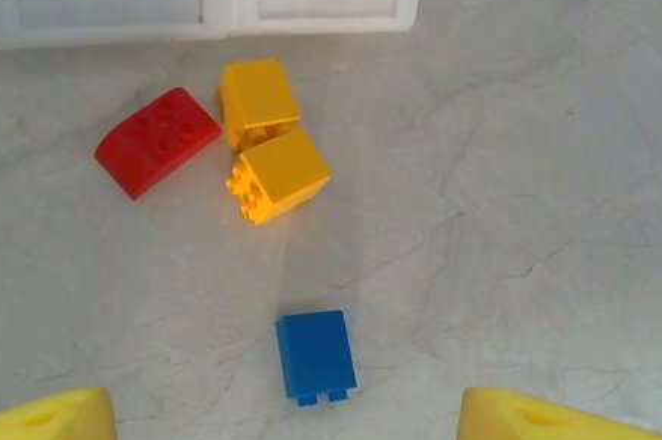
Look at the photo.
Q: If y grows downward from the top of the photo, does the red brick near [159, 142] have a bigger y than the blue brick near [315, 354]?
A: no
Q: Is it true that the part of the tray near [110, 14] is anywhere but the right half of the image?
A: yes
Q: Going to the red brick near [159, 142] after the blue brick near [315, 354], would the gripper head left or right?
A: left
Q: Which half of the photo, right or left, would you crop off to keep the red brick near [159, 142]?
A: right
